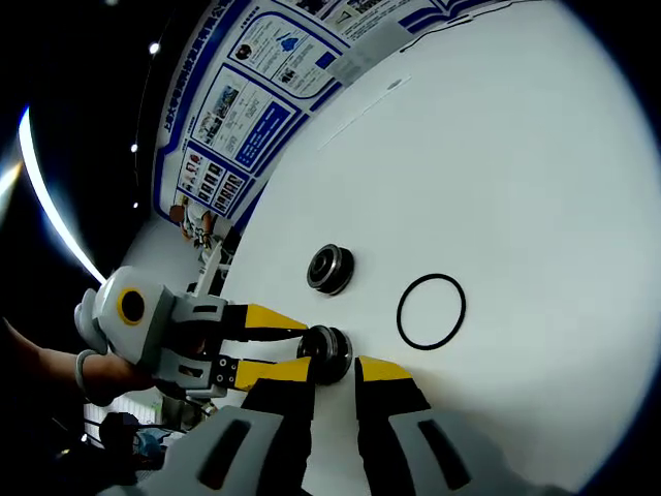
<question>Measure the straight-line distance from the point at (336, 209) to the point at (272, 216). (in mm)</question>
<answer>roughly 304 millimetres</answer>
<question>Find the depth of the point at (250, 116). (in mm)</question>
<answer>roughly 1915 millimetres</answer>
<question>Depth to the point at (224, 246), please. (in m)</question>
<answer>roughly 2.124 metres</answer>
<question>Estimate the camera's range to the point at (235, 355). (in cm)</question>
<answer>roughly 30.1 centimetres</answer>
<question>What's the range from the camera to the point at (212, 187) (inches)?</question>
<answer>roughly 111.6 inches</answer>
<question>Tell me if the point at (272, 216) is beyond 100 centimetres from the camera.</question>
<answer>nope</answer>
